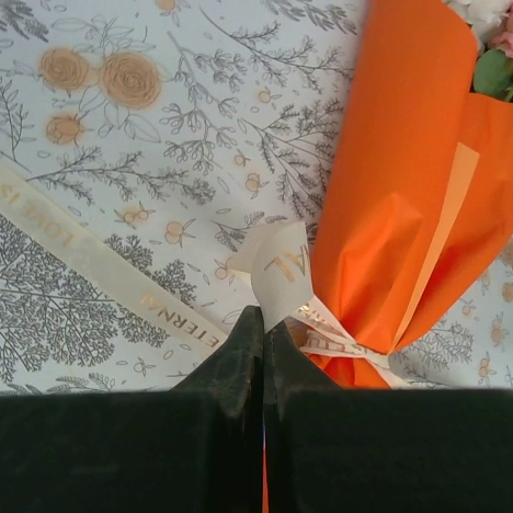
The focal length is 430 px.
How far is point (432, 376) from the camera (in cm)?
36.4
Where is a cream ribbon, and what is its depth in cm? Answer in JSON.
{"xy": [7, 189], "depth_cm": 25.5}
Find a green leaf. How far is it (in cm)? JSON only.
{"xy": [494, 70], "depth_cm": 34.5}
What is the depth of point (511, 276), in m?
0.41
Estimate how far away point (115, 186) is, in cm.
27.9
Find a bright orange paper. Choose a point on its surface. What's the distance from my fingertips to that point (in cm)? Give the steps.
Where the fingertips would meet: pixel (263, 318), depth ≈ 14.9 cm
Bright orange paper: pixel (421, 213), depth ≈ 28.3 cm
Ahead = object depth - fingertip depth = 28.3 - 14.9 = 13.4 cm
Right of the fingertips ≈ 10.6 cm
Down from the fingertips ≈ -5.2 cm
Straight-line distance = √(ahead² + right² + down²) = √(13.4² + 10.6² + (-5.2)²) = 17.9 cm
